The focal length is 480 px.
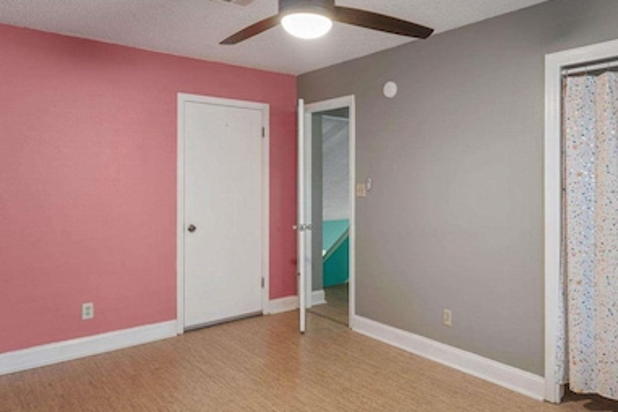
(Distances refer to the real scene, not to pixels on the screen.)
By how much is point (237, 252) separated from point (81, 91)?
6.37 ft

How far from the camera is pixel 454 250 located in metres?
3.45

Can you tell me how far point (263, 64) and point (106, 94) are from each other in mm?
1414

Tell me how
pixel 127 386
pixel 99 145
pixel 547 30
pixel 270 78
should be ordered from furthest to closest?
pixel 270 78
pixel 99 145
pixel 127 386
pixel 547 30

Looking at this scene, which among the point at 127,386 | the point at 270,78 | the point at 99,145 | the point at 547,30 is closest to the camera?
the point at 547,30

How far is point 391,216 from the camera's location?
4038 mm

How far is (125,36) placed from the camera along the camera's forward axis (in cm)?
390

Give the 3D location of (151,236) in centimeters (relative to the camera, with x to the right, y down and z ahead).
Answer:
(-133, 25, 439)

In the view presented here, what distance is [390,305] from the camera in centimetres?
407

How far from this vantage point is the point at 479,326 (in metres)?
3.28

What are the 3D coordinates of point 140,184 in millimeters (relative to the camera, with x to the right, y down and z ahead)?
(-1406, -200, 4316)

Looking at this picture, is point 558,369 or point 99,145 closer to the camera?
point 558,369

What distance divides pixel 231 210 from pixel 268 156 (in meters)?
0.67

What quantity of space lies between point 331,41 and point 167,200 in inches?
79.3

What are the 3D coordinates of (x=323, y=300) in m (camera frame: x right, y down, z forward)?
(0.20, 1.08, 5.53)

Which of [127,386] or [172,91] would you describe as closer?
[127,386]

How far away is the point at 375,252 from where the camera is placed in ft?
13.9

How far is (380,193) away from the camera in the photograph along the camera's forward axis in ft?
13.7

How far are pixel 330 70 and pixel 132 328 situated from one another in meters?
2.93

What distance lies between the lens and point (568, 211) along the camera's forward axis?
272 centimetres

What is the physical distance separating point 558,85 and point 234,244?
3.29 m

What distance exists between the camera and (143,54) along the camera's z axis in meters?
4.27

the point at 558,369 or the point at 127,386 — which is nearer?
the point at 558,369
